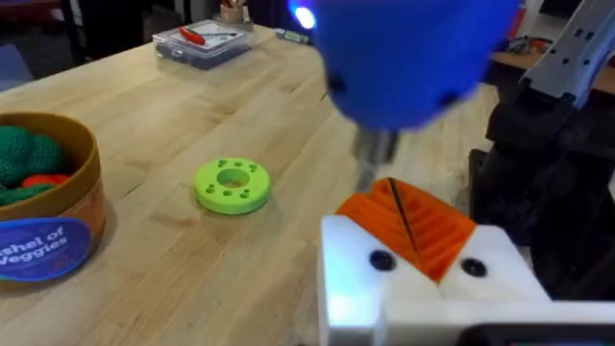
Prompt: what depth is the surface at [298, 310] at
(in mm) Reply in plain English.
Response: The surface at [298, 310] lies at roughly 310mm from the camera.

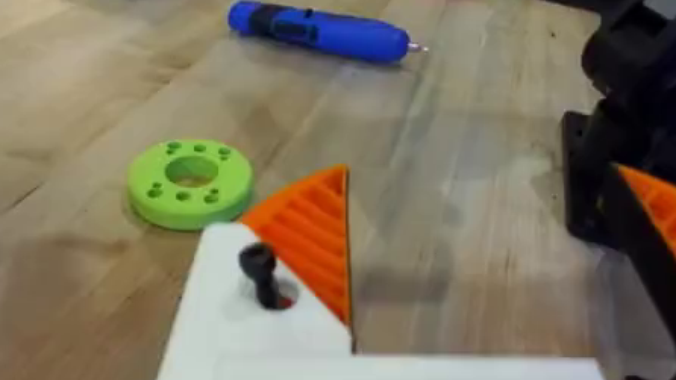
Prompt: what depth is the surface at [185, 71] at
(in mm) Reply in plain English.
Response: The surface at [185, 71] lies at roughly 555mm from the camera.

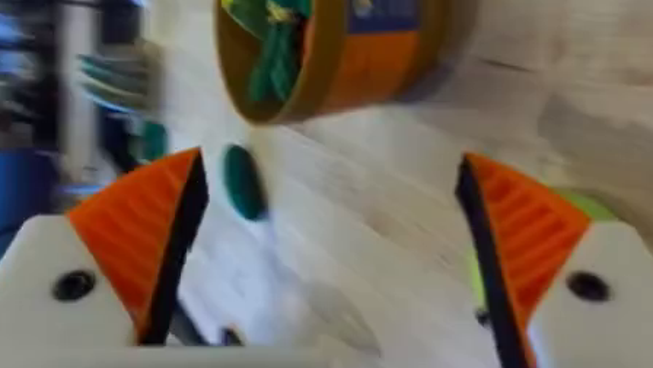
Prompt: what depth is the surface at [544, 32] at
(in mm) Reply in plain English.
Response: The surface at [544, 32] lies at roughly 267mm from the camera.

